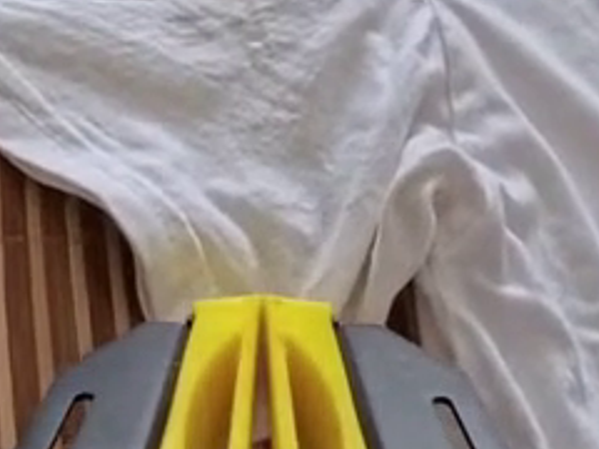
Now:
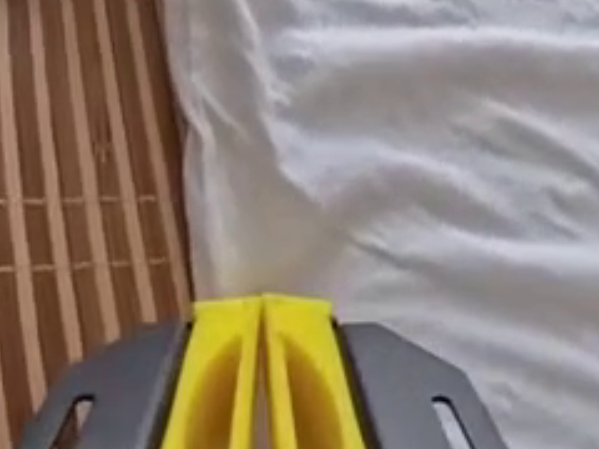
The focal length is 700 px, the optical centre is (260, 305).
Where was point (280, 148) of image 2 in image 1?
out of view
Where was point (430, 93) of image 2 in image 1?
out of view
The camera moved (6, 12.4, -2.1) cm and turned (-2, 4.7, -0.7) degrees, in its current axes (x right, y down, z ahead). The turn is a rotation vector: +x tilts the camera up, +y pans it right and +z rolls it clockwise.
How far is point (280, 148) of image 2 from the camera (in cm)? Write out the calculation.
Same point in image 1: out of view, so can't triangulate
Estimated depth ≈ 21.3 cm
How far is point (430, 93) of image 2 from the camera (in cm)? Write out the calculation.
Same point in image 1: out of view, so can't triangulate
Estimated depth ≈ 24.0 cm
